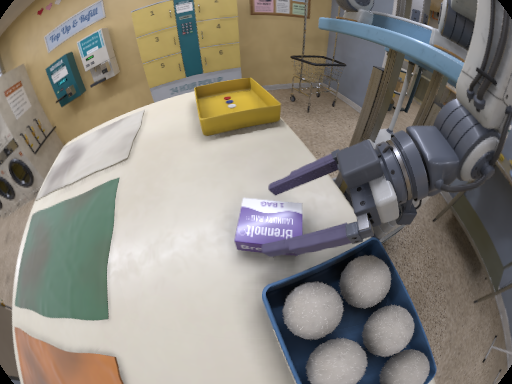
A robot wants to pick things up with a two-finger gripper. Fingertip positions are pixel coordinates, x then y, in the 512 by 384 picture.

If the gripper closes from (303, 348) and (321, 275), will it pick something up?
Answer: Yes

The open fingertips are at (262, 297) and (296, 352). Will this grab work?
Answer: No

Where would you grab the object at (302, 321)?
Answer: [[306, 275], [315, 348]]

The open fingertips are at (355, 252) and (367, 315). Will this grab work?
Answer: Yes

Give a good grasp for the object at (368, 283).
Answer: [[358, 252], [366, 314]]

